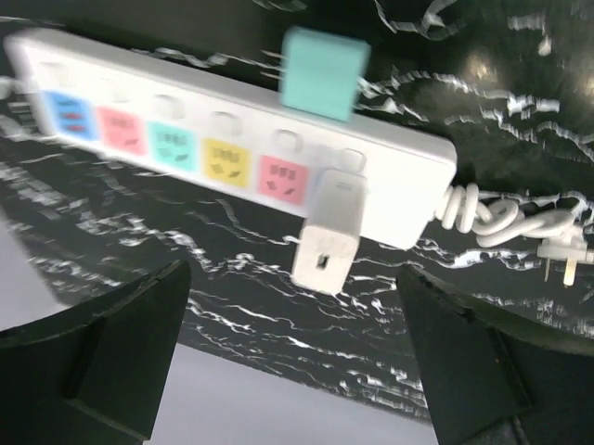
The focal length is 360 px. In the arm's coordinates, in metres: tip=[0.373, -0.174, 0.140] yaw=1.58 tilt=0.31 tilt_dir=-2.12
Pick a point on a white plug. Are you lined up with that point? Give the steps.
White plug: pixel (329, 232)
Spot straight below the gripper: (340, 154)
Gap right in the image ≈ 0.006 m, ignoring height (the point only appears left of the landing spot because of the viewpoint)
Gap up in the image ≈ -0.016 m
Image right, in the arm's axes = (cos(yaw), sin(yaw)) = (cos(1.58), sin(1.58)) = (-0.009, 1.000)
Image up, in the arm's axes = (-sin(yaw), cos(yaw)) = (-1.000, -0.009)
Move = gap right × image right + gap up × image up = 0.006 × (-0.009, 1.000) + (-0.016) × (-1.000, -0.009) = (0.016, 0.006) m
Goal = tip + move = (0.373, -0.174) + (0.016, 0.006) = (0.389, -0.168) m
Distance to move = √(0.016² + 0.006²) = 0.017 m
Lined up (within 0.02 m)? 0.017 < 0.02, so yes
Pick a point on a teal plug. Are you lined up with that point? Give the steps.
Teal plug: pixel (320, 72)
Spot straight below the gripper: (340, 154)
Gap right in the image ≈ -0.016 m
Gap up in the image ≈ 0.047 m
Image right, in the arm's axes = (cos(yaw), sin(yaw)) = (cos(1.58), sin(1.58)) = (-0.009, 1.000)
Image up, in the arm's axes = (-sin(yaw), cos(yaw)) = (-1.000, -0.009)
Move = gap right × image right + gap up × image up = -0.016 × (-0.009, 1.000) + 0.047 × (-1.000, -0.009) = (-0.047, -0.016) m
Goal = tip + move = (0.373, -0.174) + (-0.047, -0.016) = (0.326, -0.190) m
Distance to move = √((-0.047)² + (-0.016)²) = 0.050 m
Lined up (within 0.02 m)? 0.050 ≥ 0.02, so no
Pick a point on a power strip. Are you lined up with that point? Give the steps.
Power strip: pixel (167, 130)
Spot straight below the gripper: (340, 154)
Gap right in the image ≈ -0.122 m
Gap up in the image ≈ -0.001 m
Image right, in the arm's axes = (cos(yaw), sin(yaw)) = (cos(1.58), sin(1.58)) = (-0.009, 1.000)
Image up, in the arm's axes = (-sin(yaw), cos(yaw)) = (-1.000, -0.009)
Move = gap right × image right + gap up × image up = -0.122 × (-0.009, 1.000) + (-0.001) × (-1.000, -0.009) = (0.002, -0.122) m
Goal = tip + move = (0.373, -0.174) + (0.002, -0.122) = (0.375, -0.296) m
Distance to move = √(0.002² + (-0.122)²) = 0.122 m
Lined up (within 0.02 m)? 0.122 ≥ 0.02, so no
